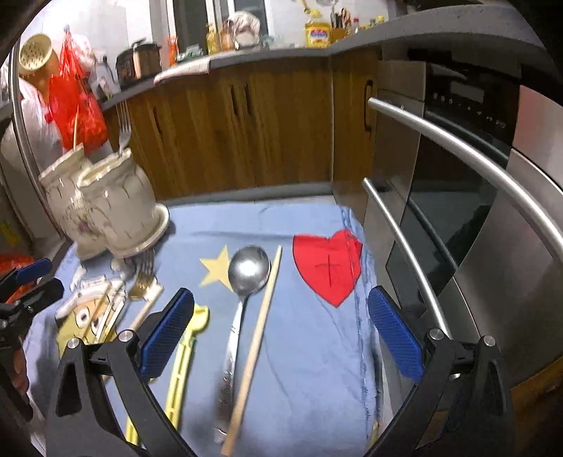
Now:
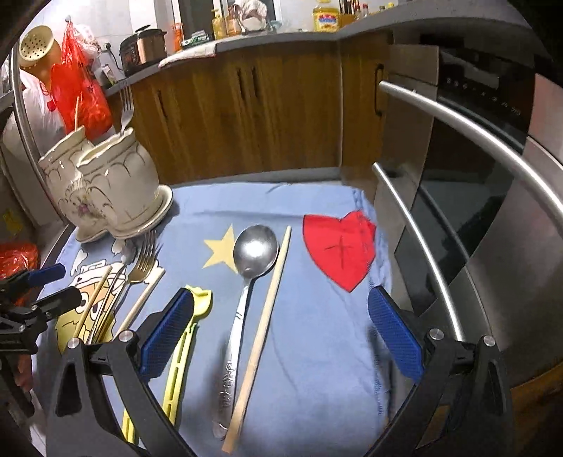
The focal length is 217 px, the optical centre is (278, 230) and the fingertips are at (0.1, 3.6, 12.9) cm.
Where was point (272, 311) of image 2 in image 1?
[265, 324]
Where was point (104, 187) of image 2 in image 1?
[104, 207]
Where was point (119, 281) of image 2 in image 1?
[120, 298]
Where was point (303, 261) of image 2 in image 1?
[294, 278]
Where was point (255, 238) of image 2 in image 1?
[249, 258]
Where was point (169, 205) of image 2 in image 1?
[166, 225]
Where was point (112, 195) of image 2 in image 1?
[112, 215]
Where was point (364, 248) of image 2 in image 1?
[351, 266]
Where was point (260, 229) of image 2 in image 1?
[253, 250]
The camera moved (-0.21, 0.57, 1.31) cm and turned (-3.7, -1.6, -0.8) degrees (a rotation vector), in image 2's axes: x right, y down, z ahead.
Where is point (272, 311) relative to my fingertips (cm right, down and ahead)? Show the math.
Same point in image 1: (265, 324)
Lens distortion: small
Corrected for the turn = (265, 324) rotated by (3.7, 1.6, 0.8) degrees = (270, 308)
Shift in y = 308 - 311 = -3 px, too small to triangulate
Depth ≈ 15.1 cm
Right of the camera ≈ -0.4 cm
Down from the camera ≈ 5.9 cm
Offset = (right, down, depth) - fingertips = (-0.4, 5.9, 15.1) - (0.1, 3.6, 12.9) = (-0.5, 2.3, 2.2) cm
Would closing now pinch that exact spot? no
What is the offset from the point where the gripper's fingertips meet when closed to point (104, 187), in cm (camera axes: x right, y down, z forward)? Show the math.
Same point in image 1: (104, 207)
Lens distortion: too large to triangulate
Depth ≈ 16.1 cm
Right of the camera ≈ -17.4 cm
Down from the camera ≈ -4.4 cm
Offset = (right, down, depth) - fingertips = (-17.4, -4.4, 16.1) - (0.1, 3.6, 12.9) = (-17.5, -8.0, 3.2) cm
Would closing now pinch that exact spot? no
